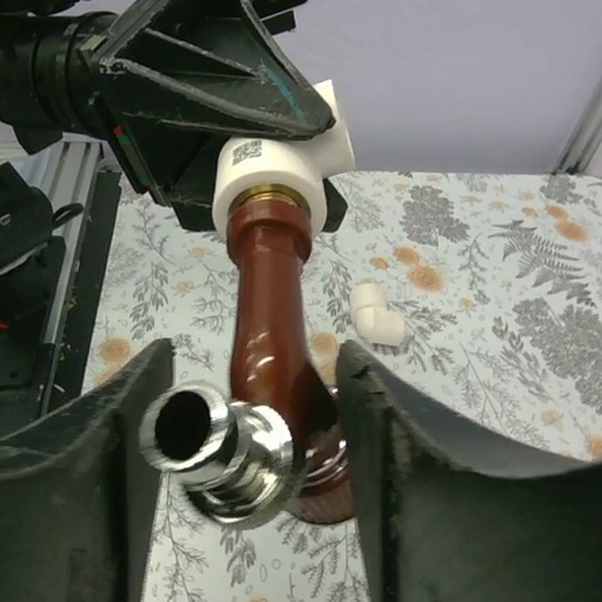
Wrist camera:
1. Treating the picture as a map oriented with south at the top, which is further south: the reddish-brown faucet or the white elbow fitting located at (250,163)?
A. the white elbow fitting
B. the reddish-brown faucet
A.
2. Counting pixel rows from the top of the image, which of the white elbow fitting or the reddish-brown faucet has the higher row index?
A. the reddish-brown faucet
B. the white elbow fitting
A.
